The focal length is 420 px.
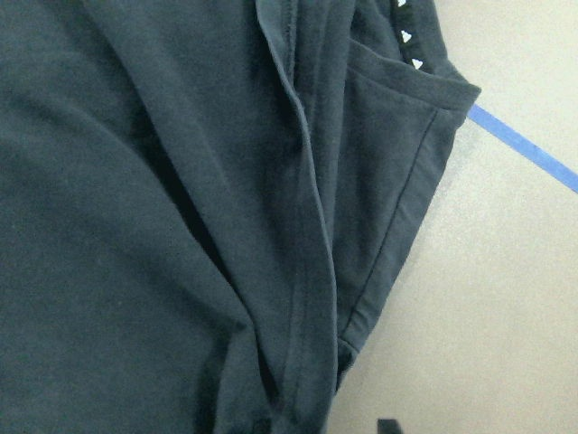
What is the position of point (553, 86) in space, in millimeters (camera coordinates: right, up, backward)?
(153, 75, -242)

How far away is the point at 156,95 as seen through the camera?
17.9 cm

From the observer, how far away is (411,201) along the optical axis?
19.9cm

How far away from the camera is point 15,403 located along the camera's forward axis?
0.515ft

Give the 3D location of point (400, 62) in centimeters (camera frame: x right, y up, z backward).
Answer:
(5.6, 7.8, -21.3)

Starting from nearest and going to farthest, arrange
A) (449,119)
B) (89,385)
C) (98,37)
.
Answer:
(89,385), (98,37), (449,119)

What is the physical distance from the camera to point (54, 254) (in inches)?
6.65

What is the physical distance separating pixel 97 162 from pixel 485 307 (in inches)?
7.50

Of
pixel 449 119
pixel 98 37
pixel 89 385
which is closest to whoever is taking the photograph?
pixel 89 385

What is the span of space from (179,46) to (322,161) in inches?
3.27

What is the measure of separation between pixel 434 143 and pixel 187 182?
0.395ft

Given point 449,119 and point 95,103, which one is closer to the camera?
point 95,103

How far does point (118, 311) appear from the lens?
0.170 m

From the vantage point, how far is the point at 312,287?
0.582 feet

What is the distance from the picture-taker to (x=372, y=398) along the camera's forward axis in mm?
186

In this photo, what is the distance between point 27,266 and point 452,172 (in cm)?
20.1

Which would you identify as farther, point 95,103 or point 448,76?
point 448,76

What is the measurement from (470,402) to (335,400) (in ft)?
0.212

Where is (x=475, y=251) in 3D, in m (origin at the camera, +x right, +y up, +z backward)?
(0.093, -0.018, -0.210)

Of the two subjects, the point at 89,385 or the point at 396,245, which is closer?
the point at 89,385

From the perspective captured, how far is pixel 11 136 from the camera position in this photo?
169mm

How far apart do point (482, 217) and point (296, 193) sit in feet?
0.332

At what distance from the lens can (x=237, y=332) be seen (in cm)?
17.5
